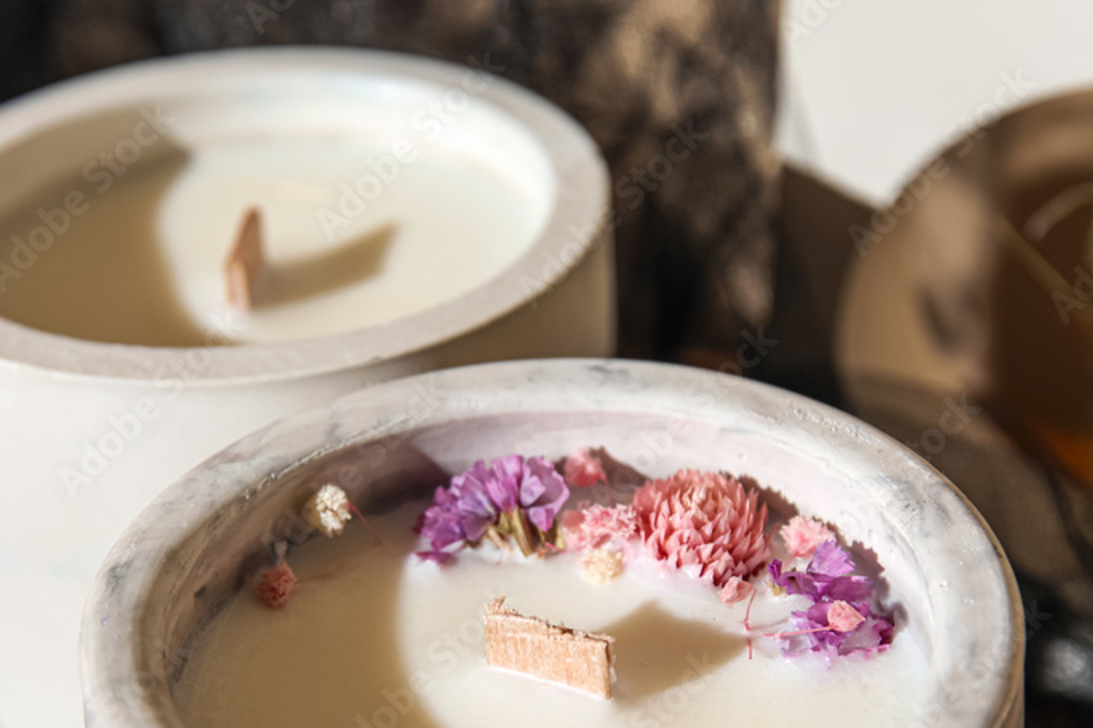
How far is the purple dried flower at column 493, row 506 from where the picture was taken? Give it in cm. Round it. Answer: approximately 23 centimeters
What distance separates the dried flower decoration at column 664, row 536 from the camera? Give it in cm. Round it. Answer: approximately 23 centimeters
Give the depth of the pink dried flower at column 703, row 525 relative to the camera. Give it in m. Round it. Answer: approximately 0.23 meters
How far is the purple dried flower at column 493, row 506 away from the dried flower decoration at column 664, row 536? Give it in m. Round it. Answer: approximately 0.02 meters
